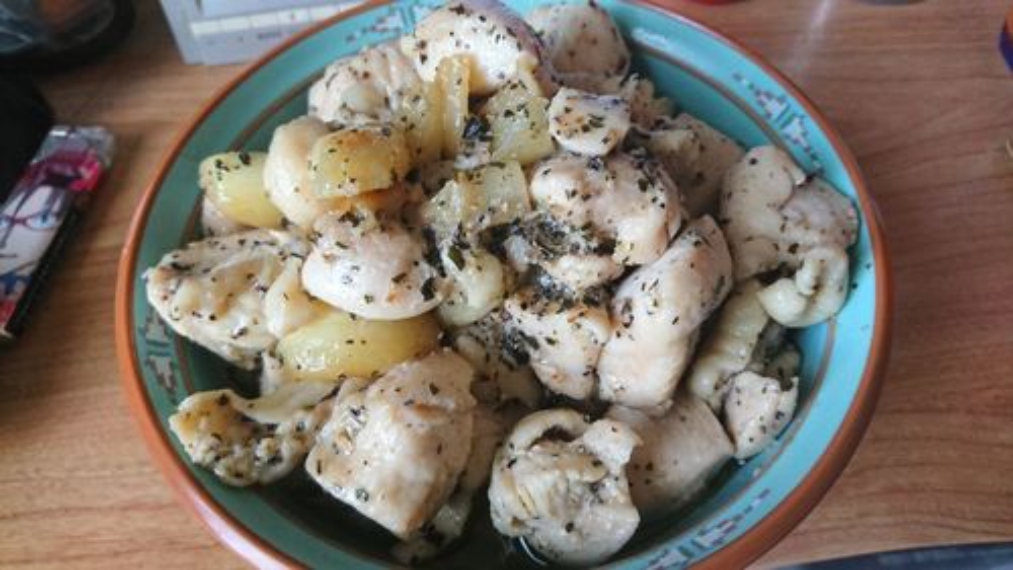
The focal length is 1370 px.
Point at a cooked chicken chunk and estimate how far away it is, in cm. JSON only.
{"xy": [663, 317], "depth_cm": 35.7}
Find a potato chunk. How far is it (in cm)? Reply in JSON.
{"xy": [355, 345], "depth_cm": 36.9}
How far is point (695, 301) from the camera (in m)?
0.360
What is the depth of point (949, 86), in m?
0.487
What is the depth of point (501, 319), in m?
0.380
